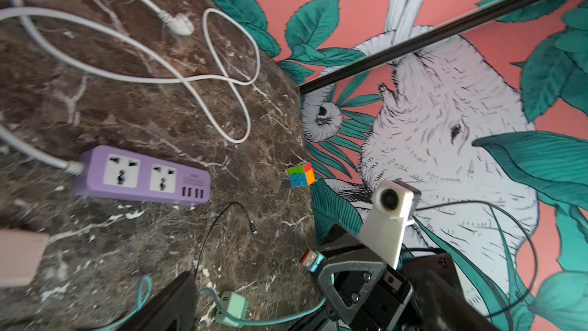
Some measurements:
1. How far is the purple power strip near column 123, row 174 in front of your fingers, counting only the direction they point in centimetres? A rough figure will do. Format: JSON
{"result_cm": 17}
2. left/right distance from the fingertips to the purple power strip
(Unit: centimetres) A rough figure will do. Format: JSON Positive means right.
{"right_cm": -22}
